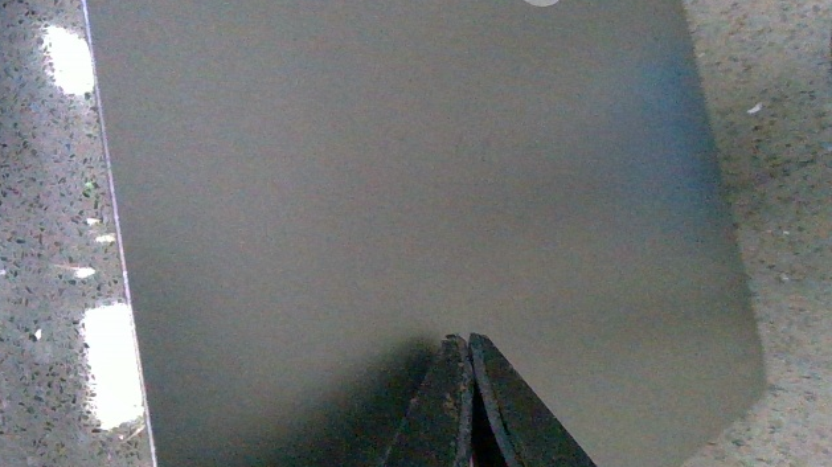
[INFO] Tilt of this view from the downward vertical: 5°
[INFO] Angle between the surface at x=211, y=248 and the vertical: 57°
